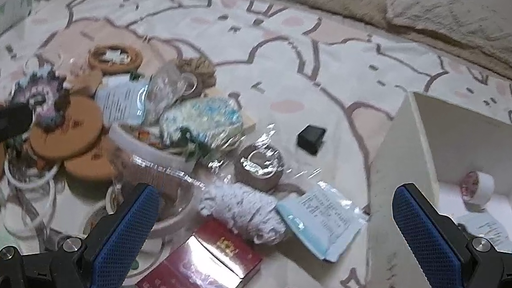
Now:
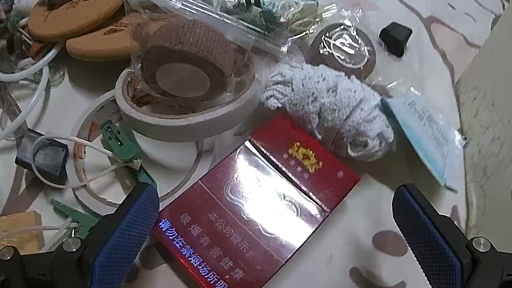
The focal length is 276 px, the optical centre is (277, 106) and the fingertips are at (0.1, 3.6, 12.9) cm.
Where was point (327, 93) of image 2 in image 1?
[237, 205]
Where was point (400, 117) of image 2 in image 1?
[288, 216]
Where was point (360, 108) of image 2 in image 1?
[259, 214]
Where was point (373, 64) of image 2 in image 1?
[280, 173]
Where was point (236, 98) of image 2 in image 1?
[182, 210]
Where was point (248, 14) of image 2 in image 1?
[187, 148]
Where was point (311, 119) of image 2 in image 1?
[229, 222]
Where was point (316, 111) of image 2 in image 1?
[231, 217]
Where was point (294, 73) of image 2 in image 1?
[217, 192]
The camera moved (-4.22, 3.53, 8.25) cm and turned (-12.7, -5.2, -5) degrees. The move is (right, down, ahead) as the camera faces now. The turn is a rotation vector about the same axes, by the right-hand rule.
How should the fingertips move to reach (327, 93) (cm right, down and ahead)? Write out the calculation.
In image 1: (237, 205)
Lens distortion: small
Without the rotation = (237, 205) rotated by (12.7, 5.2, 5) degrees = (258, 137)
Parallax in x = 258 − 327 = -69 px
Pixels from centre = 258 − 277 = -19 px
Depth = (focal length × move right − pixels from centre × move ahead) / parallax = (276 × (-4.22) − (-19) × 8.25) / (-69) = (-1164.72 − (-156.75)) / (-69) = -1007.97 / (-69) = 14.6 cm
Right of the camera = (x − centre x) × depth / focal length = (327 − 277) × 14.6 / 276 = 2.6 cm
Down from the camera = (y − centre y) × depth / focal length = (93 − 106) × 14.6 / 276 = -0.7 cm
From the fingertips = (right, down, depth) − fingertips = (2.6, -0.7, 14.6) − (0.1, 3.6, 12.9) = (2.5, -4.3, 1.7) cm
Would closing now pinch that exact spot? no
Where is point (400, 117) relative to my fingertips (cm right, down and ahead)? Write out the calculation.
In image 1: (288, 216)
Lens distortion: too large to triangulate
Depth by eye ≈ 13.7 cm
Right of the camera ≈ 6.5 cm
Down from the camera ≈ 0.6 cm
From the fingertips = (right, down, depth) − fingertips = (6.5, 0.6, 13.7) − (0.1, 3.6, 12.9) = (6.4, -3.0, 0.8) cm
Would closing now pinch that exact spot? no
